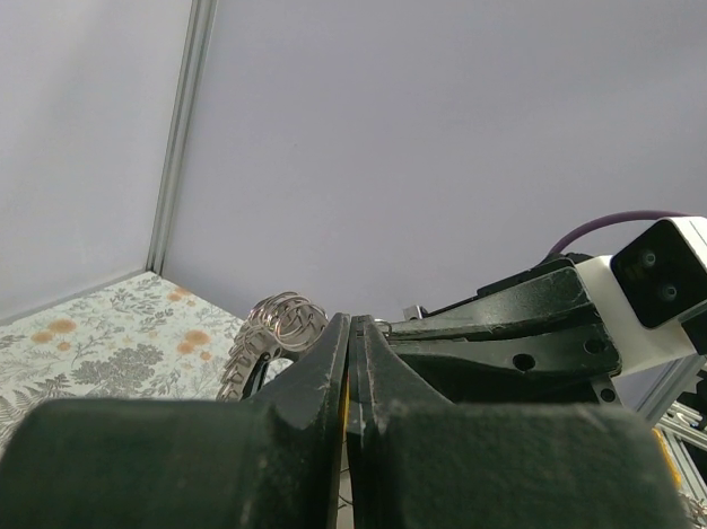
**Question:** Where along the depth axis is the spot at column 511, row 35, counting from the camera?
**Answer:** 67.5 centimeters

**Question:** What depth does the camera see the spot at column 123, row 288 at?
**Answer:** 89.9 centimeters

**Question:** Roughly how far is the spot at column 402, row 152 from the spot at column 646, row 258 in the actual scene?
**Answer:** 61.6 centimeters

